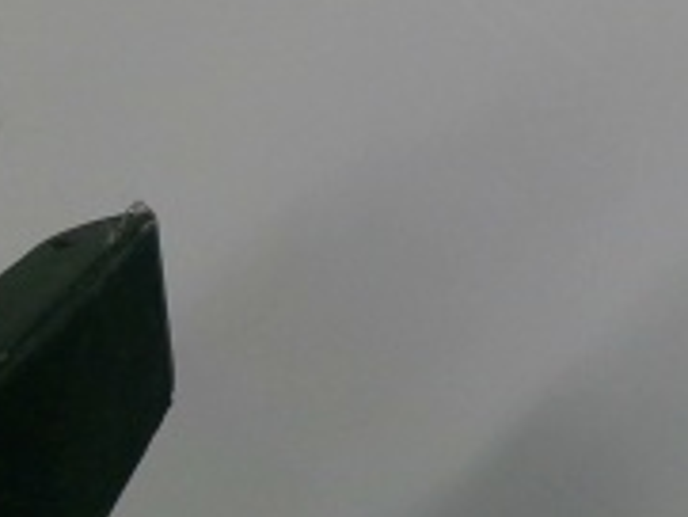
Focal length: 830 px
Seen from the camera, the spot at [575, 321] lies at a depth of 0.16 meters.
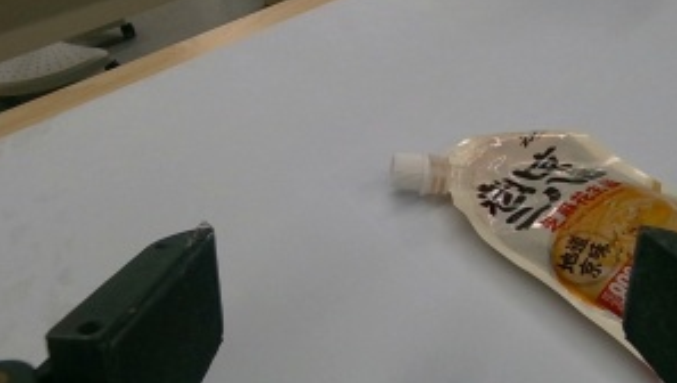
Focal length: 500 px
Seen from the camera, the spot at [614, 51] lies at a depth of 0.32 meters.
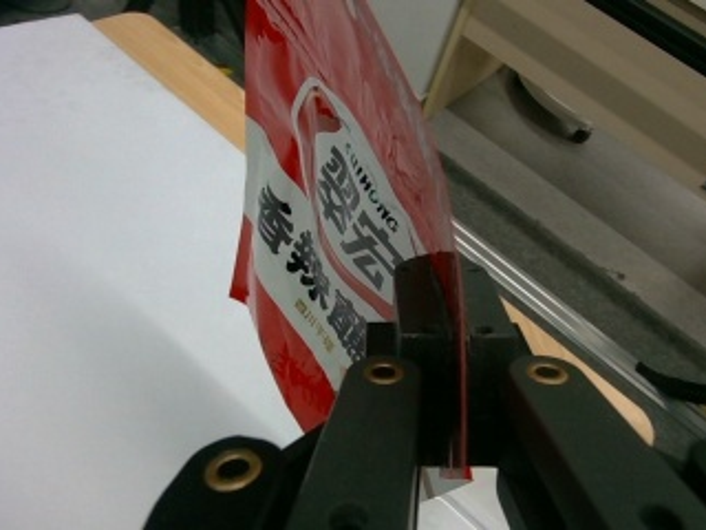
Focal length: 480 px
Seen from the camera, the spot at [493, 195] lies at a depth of 1.49 meters.
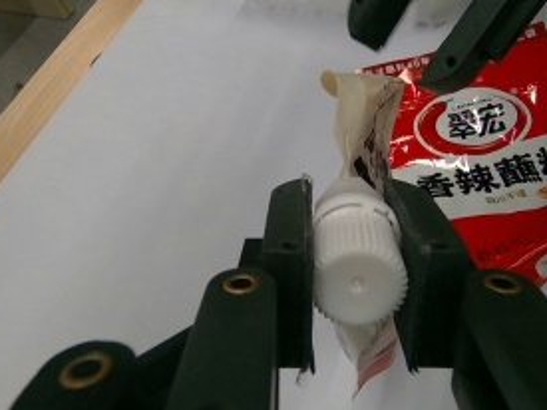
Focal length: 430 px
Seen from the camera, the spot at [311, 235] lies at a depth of 0.09 meters.
